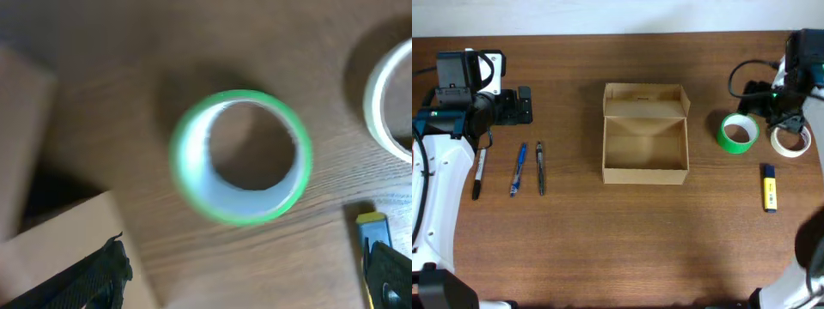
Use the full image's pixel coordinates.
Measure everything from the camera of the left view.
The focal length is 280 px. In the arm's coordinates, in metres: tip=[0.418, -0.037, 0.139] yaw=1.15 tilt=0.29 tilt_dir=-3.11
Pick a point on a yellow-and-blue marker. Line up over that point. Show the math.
Yellow-and-blue marker: at (372, 234)
Going straight down, the gripper lands at: (271, 166)
Error right in the image ≈ 0.082 m
Error up in the image ≈ -0.049 m
Image right, in the arm's axes = (cos(yaw), sin(yaw)) = (cos(1.15), sin(1.15)) = (0.408, 0.913)
Image up, in the arm's axes = (-sin(yaw), cos(yaw)) = (-0.913, 0.408)
Move = error right × image right + error up × image up = 0.082 × (0.408, 0.913) + (-0.049) × (-0.913, 0.408) = (0.078, 0.055) m
Goal = tip + move = (0.418, -0.037) + (0.078, 0.055) = (0.496, 0.018) m
Distance to move = √(0.078² + 0.055²) = 0.095 m
Already lined up (within 0.02 m)? 0.095 ≥ 0.02, so no
